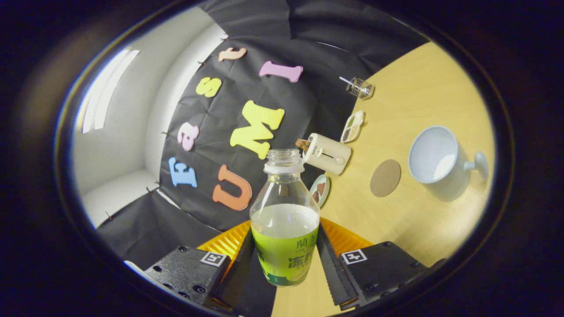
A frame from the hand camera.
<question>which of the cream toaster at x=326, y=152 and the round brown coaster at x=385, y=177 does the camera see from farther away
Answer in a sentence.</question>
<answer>For the cream toaster at x=326, y=152 versus the round brown coaster at x=385, y=177, the deeper object is the cream toaster.</answer>
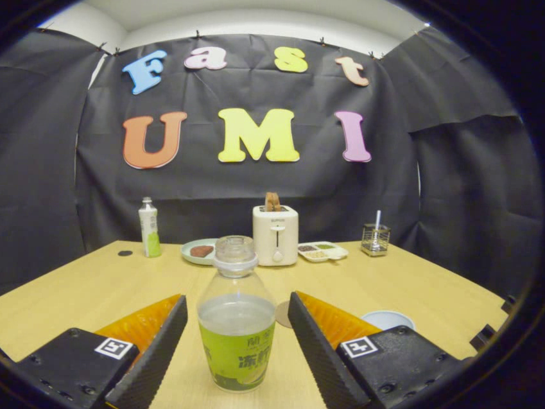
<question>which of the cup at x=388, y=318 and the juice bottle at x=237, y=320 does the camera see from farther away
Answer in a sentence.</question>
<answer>For the cup at x=388, y=318 versus the juice bottle at x=237, y=320, the deeper object is the cup.</answer>
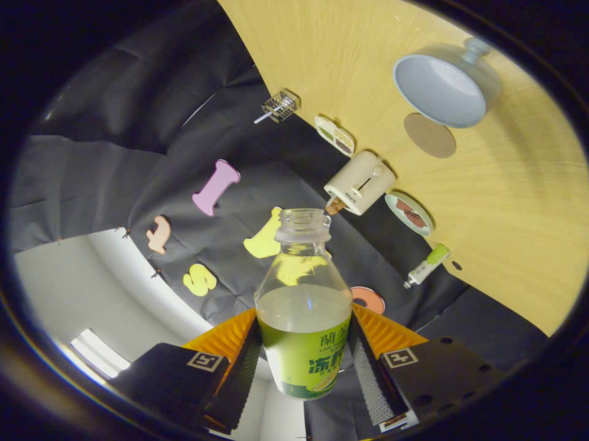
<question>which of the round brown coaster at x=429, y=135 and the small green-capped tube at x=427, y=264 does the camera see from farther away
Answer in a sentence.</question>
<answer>For the round brown coaster at x=429, y=135 versus the small green-capped tube at x=427, y=264, the deeper object is the small green-capped tube.</answer>
